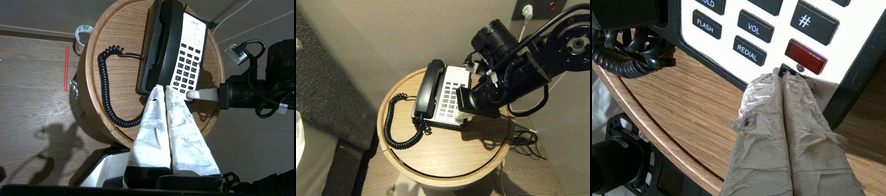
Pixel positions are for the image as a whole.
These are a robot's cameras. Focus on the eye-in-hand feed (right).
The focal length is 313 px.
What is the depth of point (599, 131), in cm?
68.3
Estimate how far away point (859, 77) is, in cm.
10.2
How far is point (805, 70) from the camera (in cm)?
11.2
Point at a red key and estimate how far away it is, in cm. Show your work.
Location: (806, 57)
Edge pixels: (787, 46), (823, 68)
Size in the image = √((823 - 787)² + (68 - 46)²) = 42 px
True size ≈ 1.5 cm
Depth = focal length × true size / size in the image = 313 × 1.5 / 42 = 11.2 cm
